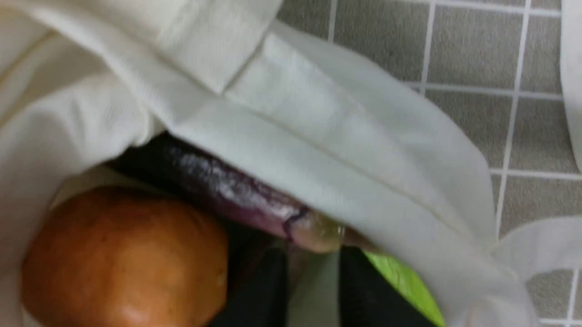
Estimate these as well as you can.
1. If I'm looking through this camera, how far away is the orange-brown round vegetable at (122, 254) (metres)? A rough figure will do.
The orange-brown round vegetable at (122, 254) has a depth from the camera of 0.13m.
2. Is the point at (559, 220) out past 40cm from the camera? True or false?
false
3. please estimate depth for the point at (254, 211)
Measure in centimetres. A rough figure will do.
The point at (254, 211) is at a depth of 13cm.
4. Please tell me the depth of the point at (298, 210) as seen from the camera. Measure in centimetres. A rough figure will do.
The range from the camera to the point at (298, 210) is 13cm.
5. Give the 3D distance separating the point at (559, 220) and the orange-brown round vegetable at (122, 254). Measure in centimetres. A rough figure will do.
The segment joining the point at (559, 220) and the orange-brown round vegetable at (122, 254) has a length of 22cm.
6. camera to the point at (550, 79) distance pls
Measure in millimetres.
The estimated depth of the point at (550, 79) from the camera is 215mm.
